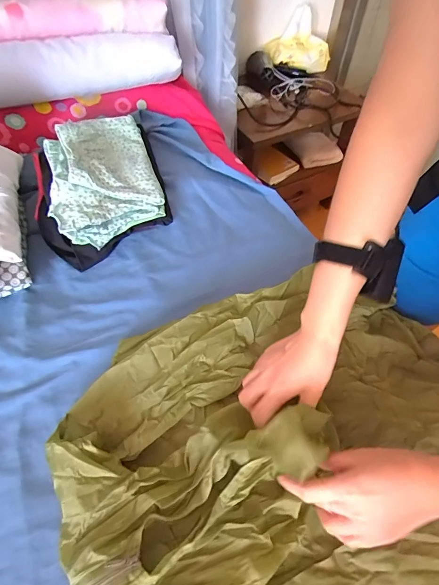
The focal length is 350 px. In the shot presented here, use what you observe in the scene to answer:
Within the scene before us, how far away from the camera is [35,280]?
57.7cm

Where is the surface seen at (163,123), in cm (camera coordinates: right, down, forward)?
(-13.1, -39.7, 82.3)

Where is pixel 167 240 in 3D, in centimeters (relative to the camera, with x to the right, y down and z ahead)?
(-9.1, -9.2, 62.1)

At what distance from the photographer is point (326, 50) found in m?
1.549

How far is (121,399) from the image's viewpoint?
436 millimetres

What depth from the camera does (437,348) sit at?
1.651 feet

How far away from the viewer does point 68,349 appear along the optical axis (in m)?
0.501

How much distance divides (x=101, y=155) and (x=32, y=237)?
19.7 centimetres

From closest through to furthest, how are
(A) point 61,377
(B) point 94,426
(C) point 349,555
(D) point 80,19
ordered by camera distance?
(C) point 349,555 < (B) point 94,426 < (A) point 61,377 < (D) point 80,19

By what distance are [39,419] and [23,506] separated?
9.6cm

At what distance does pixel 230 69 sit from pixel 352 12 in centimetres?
104.1

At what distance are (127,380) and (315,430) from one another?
0.233m

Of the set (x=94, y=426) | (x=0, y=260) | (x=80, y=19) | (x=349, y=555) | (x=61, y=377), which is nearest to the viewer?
(x=349, y=555)

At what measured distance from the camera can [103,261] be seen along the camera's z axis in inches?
23.63

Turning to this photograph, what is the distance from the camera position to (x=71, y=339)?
1.683ft

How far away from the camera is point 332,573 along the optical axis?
0.347m

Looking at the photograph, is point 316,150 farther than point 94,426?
Yes

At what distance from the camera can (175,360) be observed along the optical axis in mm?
447

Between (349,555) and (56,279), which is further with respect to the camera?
(56,279)

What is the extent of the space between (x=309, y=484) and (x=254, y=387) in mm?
116

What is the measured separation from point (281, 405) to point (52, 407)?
0.975 feet

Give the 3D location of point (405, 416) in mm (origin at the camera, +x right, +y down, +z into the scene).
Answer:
(218, 145, 411)
